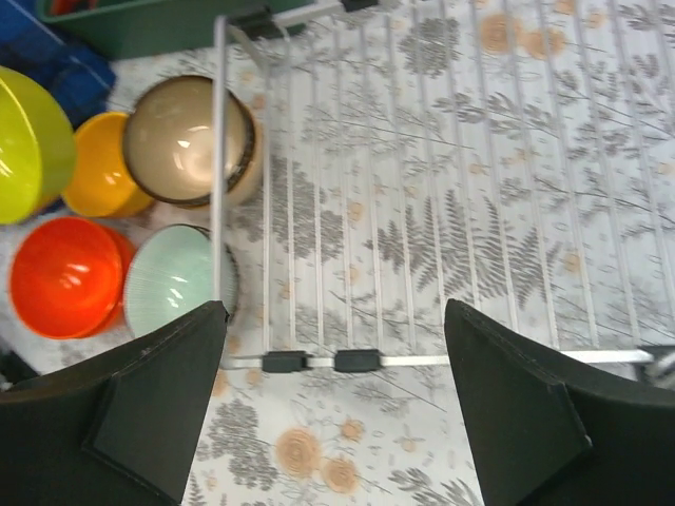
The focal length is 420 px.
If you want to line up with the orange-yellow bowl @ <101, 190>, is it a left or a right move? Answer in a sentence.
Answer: Aligning the TCP with the orange-yellow bowl @ <101, 190> requires a shift to the left.
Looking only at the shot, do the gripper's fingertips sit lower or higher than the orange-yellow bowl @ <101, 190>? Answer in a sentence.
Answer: In the shot, the gripper's fingertips appear lower than the orange-yellow bowl @ <101, 190>.
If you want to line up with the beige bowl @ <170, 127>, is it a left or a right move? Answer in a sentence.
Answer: Aligning the TCP with the beige bowl @ <170, 127> requires a shift to the left.
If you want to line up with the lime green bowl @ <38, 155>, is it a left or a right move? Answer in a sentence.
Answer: Aligning the TCP with the lime green bowl @ <38, 155> requires a shift to the left.
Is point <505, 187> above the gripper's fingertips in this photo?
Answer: Yes.
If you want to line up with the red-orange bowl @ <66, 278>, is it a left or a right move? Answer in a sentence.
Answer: Aligning the TCP with the red-orange bowl @ <66, 278> requires a shift to the left.
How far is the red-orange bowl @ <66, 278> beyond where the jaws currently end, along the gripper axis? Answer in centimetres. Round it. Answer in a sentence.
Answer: For the fingertips to be even with the red-orange bowl @ <66, 278>, the arm must advance 16 cm.
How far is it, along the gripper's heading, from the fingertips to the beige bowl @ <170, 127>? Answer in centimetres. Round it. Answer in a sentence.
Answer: Along the tool axis, the beige bowl @ <170, 127> sits beyond the tool tip by 25 cm.
